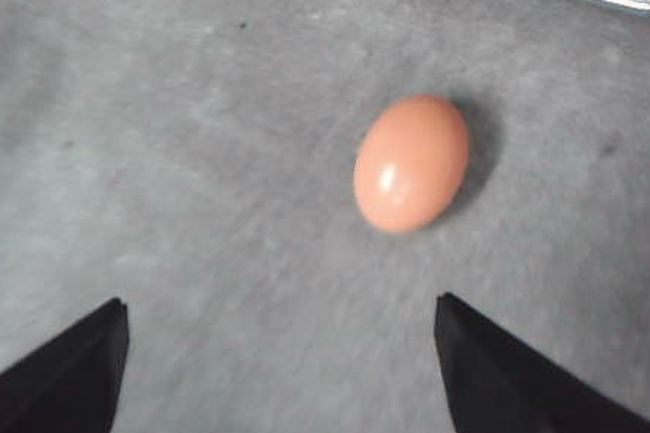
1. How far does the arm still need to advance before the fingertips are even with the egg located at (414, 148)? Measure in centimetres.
14.4
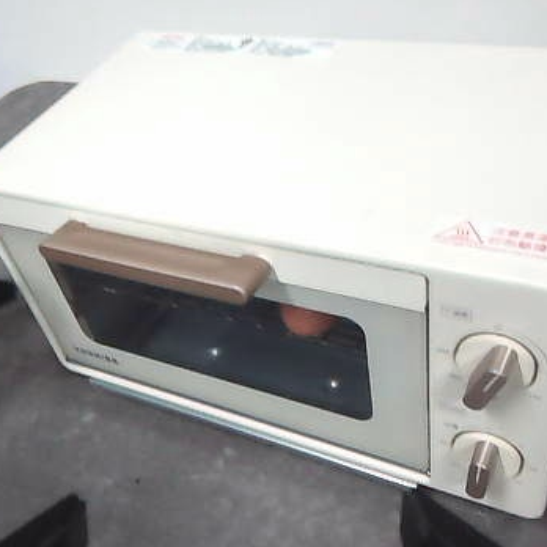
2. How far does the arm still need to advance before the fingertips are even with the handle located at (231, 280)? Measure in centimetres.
23.1
